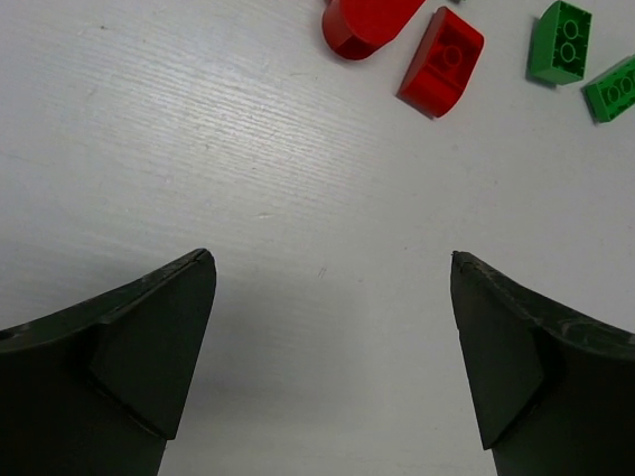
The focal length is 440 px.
Input: In the frame, are the jaws right or left of the red block at (442, 61)?
Output: Left.
Input: If the camera-carrying gripper advances 30 cm, do the fingertips travel past the point even with the red block at (442, 61)? Write 1 for yes and 0 for no.
Output: 1
